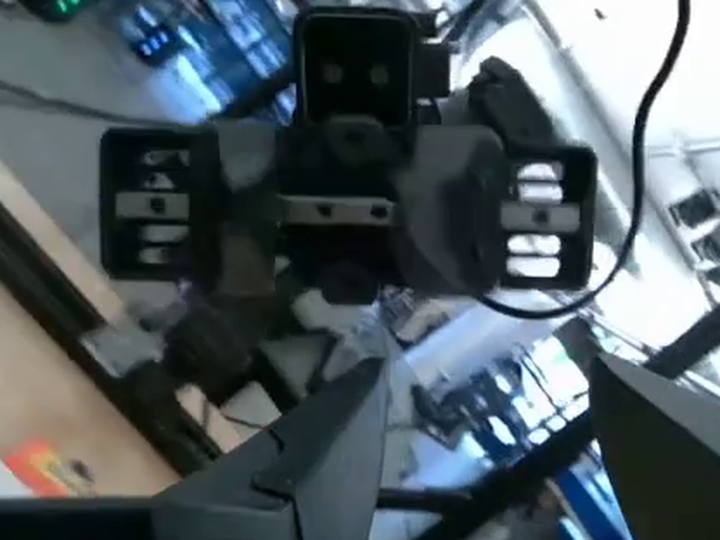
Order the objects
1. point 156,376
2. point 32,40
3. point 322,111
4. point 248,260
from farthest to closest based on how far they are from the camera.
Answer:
point 32,40, point 156,376, point 322,111, point 248,260

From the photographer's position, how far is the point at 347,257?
22.3 cm

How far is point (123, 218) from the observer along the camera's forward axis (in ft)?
0.728

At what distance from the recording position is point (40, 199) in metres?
2.695

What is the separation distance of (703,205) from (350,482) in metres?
4.156

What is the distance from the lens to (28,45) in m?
3.813

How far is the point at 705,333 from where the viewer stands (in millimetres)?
636

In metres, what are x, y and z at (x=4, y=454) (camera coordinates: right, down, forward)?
(-0.280, 0.146, 0.479)

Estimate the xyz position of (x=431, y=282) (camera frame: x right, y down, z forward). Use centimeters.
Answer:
(2.7, 0.5, 20.6)

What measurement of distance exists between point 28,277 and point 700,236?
4.051 meters

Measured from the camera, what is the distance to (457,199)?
0.198 meters

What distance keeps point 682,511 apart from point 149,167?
0.211 m

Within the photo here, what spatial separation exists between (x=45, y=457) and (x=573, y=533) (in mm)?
4762

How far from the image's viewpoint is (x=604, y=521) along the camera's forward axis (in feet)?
13.477

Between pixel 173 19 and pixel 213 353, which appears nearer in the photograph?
pixel 213 353

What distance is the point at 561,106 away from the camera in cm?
392.7

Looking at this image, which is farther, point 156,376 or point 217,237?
point 156,376

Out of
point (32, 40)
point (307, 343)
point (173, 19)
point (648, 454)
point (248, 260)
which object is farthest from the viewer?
point (173, 19)

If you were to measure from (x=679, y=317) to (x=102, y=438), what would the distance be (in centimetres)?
427.1

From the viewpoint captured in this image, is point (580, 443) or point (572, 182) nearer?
point (572, 182)

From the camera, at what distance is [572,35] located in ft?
12.584

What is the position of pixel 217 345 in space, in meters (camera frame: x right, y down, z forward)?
(-0.156, 0.084, 0.648)

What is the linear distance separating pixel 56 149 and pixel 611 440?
3.555m
